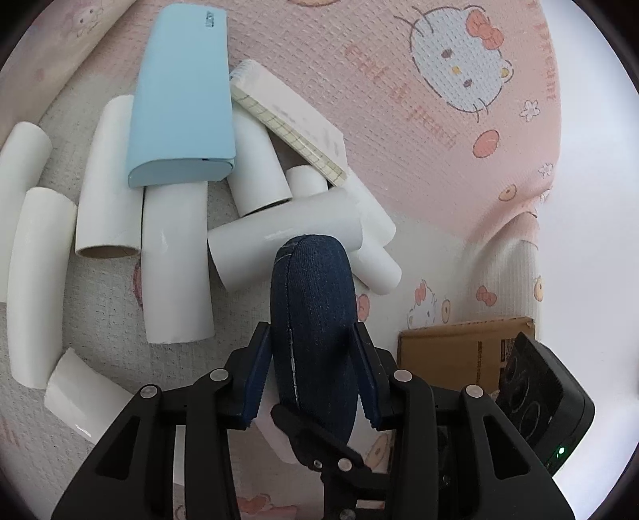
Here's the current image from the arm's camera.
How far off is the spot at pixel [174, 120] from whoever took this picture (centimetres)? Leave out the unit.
8.8
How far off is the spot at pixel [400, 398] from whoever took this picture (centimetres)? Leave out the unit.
7.2
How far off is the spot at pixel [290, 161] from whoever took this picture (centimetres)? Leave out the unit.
20.8
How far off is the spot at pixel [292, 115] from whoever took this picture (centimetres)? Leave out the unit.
17.9
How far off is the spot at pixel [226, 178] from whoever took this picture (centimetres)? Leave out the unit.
18.0
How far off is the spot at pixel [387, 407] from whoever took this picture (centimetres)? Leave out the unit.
6.9
